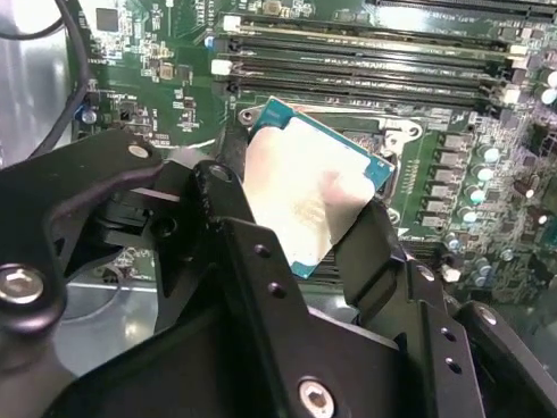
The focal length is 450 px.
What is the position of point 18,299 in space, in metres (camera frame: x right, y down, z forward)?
(-0.035, 0.012, 0.059)

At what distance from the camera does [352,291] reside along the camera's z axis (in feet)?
0.445

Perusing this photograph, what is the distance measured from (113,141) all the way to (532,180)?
255mm

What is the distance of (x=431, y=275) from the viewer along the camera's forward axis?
0.122 metres

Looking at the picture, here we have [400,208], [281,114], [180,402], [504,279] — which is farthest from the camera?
[504,279]

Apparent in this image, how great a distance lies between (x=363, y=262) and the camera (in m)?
0.136

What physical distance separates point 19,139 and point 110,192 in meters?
0.220

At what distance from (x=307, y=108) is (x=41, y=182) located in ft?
0.609

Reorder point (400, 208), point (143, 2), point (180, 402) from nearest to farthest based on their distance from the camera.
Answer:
point (180, 402) < point (143, 2) < point (400, 208)

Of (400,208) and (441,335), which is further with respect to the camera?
(400,208)

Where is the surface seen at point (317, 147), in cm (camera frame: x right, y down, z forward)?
(1.2, -1.9, 13.5)

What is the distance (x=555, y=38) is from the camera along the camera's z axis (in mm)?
235

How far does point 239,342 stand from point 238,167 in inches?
2.29

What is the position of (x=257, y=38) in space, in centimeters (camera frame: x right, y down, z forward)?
(-1.1, -8.7, 22.8)

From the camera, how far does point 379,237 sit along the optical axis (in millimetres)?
134

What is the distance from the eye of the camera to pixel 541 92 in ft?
0.794

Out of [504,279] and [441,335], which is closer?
[441,335]

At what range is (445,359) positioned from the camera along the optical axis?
0.284 ft

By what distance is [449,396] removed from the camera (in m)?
0.077

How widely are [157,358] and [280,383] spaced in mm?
19

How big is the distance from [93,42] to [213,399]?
0.722 feet

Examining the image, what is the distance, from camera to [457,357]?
0.293 feet

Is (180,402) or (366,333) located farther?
(366,333)
